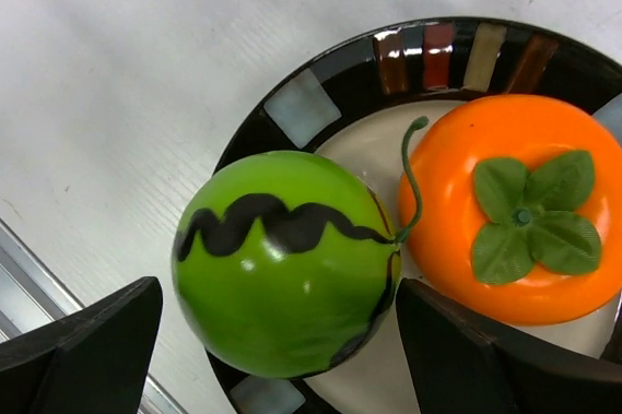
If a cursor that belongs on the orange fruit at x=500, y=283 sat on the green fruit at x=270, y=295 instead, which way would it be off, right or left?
left

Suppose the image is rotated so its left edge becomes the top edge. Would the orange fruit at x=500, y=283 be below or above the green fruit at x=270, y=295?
below

